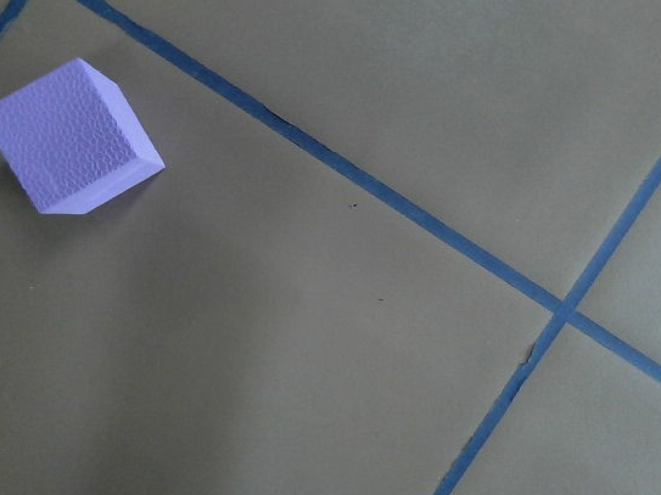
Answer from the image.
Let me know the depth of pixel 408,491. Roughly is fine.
38cm.
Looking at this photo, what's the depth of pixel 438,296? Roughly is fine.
37cm.
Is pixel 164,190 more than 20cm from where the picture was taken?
Yes.
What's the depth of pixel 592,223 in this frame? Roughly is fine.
37cm.
